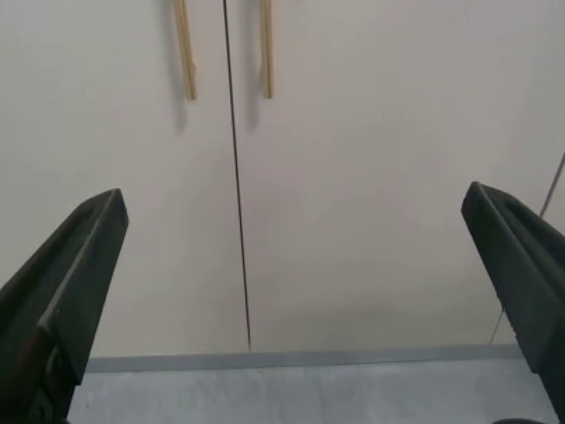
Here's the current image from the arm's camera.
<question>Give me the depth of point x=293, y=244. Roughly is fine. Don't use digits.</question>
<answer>six hundred thirty-six millimetres</answer>
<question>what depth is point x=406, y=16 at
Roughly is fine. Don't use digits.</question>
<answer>four hundred seventy millimetres</answer>
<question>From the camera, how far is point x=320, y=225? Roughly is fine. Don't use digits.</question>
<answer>six hundred nineteen millimetres</answer>
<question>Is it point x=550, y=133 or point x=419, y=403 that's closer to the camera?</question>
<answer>point x=550, y=133</answer>
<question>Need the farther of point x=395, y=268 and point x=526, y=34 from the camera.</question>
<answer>point x=395, y=268</answer>
